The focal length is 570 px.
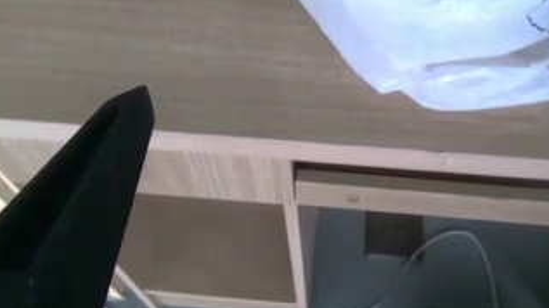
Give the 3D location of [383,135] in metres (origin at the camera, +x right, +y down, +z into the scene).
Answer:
(0.082, -0.013, 0.428)

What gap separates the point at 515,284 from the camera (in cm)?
106.6

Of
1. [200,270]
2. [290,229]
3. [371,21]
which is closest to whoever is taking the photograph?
[371,21]

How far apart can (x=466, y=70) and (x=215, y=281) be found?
27.88 inches

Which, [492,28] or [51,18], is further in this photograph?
[51,18]

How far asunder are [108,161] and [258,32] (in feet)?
1.303

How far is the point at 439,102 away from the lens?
41.6 cm

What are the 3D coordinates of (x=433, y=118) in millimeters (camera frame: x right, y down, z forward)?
(123, -27, 435)

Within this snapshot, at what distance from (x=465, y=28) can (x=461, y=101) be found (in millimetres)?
67

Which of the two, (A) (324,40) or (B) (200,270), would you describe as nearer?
(A) (324,40)

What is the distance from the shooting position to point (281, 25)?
491mm

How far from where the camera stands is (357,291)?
1.079 m

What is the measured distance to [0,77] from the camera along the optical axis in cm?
47.5

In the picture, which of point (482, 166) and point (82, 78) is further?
point (82, 78)

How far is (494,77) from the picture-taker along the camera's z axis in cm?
39.7

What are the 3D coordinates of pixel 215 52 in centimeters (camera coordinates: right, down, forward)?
(-4.8, -8.4, 47.7)

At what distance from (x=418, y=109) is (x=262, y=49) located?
0.453 feet

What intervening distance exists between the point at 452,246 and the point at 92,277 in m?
1.091

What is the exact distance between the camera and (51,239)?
3.46 inches

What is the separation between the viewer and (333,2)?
372 millimetres

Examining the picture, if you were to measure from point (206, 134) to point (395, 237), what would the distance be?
0.762 metres

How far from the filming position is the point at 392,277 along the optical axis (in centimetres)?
108.7

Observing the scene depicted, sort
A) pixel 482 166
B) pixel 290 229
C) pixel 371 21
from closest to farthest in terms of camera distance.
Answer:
pixel 371 21 → pixel 482 166 → pixel 290 229
